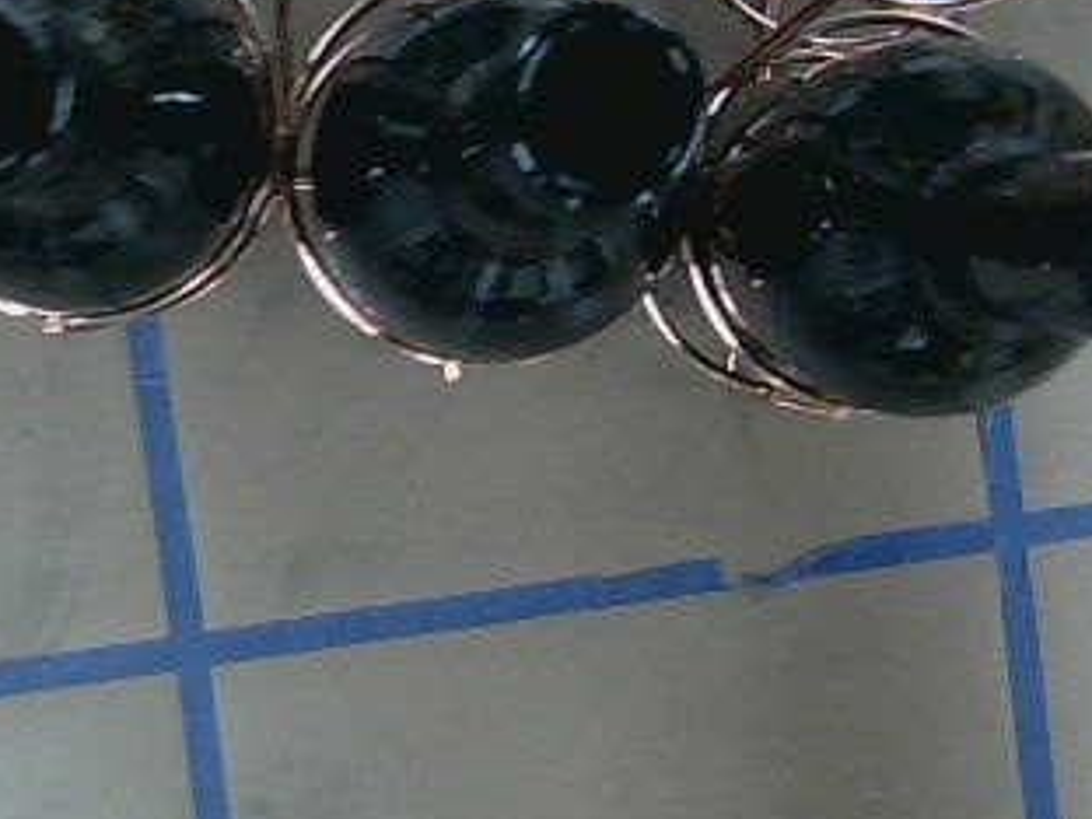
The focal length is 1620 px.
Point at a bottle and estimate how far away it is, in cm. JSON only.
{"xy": [922, 222], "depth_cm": 27.8}
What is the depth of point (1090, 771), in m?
0.47
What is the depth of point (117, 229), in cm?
28.3
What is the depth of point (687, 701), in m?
0.46
